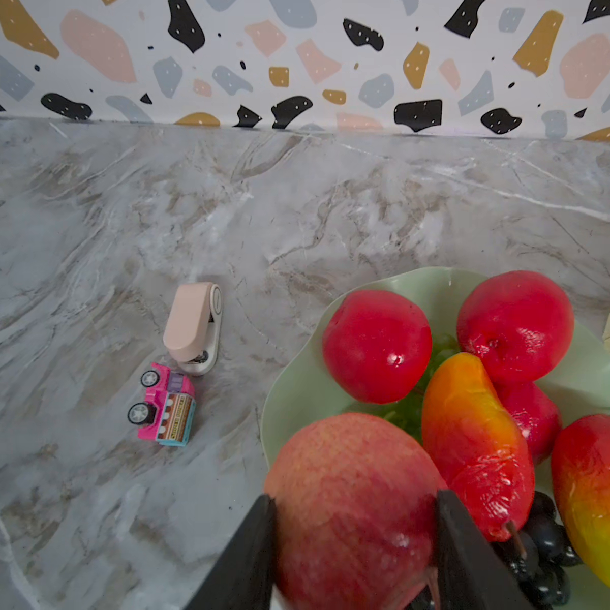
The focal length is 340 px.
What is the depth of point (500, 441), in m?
0.146
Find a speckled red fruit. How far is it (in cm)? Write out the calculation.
Position in the image: (376, 335)
Edge pixels: (347, 391), (408, 299)
Size in pixels = √((408 - 347)² + (391 - 299)²) = 110 px
Physical size ≈ 5.6 cm
Distance = focal length × physical size / size in pixels = 340 × 5.6 / 110 = 17.3 cm
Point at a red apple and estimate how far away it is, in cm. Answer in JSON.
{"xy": [353, 484], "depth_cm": 8.9}
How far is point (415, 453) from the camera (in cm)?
9.8
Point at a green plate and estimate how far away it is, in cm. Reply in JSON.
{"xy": [589, 386], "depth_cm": 21.5}
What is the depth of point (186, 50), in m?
0.335
